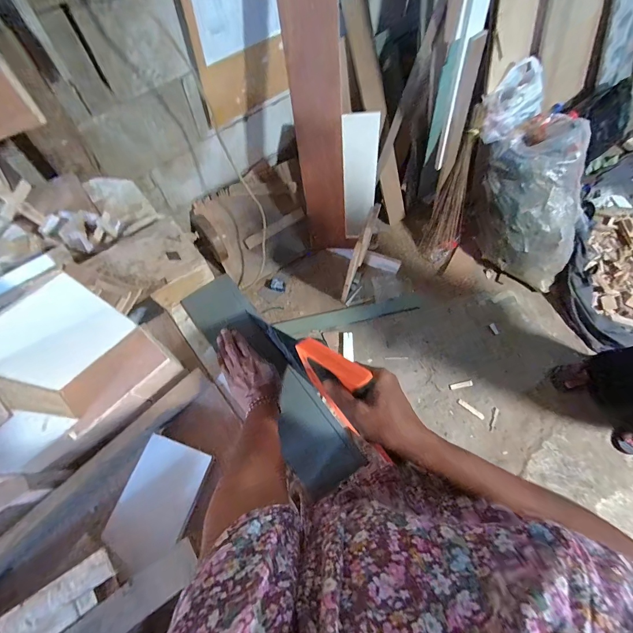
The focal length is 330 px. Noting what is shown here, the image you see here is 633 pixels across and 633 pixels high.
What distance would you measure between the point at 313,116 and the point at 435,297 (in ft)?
2.85

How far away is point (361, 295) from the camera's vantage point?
1449 millimetres

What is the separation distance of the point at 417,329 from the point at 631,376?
33.14 inches

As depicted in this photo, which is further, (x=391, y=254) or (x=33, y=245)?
(x=391, y=254)

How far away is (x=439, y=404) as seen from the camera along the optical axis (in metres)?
1.27

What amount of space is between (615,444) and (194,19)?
6.230 feet

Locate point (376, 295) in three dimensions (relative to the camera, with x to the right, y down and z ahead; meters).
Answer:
(0.263, -0.090, 1.442)

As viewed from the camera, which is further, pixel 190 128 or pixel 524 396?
pixel 524 396

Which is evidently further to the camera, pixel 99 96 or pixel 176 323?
pixel 99 96

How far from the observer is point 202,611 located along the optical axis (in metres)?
0.17

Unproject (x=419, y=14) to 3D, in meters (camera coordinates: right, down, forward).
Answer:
(0.415, -1.223, 1.327)

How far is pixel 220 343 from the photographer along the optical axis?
1.768ft

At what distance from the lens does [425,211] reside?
1.60m

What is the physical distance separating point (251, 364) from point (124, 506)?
0.784 ft

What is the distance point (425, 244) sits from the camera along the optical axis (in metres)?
1.57

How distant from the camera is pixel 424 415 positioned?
1.27 metres

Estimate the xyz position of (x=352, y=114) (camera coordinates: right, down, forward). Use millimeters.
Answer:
(140, -787, 1275)

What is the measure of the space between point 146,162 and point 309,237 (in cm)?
66.8

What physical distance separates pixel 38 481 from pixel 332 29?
3.669 feet

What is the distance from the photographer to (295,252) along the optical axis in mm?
1469

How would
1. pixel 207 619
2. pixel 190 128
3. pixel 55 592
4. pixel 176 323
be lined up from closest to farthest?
pixel 207 619, pixel 55 592, pixel 176 323, pixel 190 128

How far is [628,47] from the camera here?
1.74 m

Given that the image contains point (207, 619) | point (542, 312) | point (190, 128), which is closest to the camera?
point (207, 619)
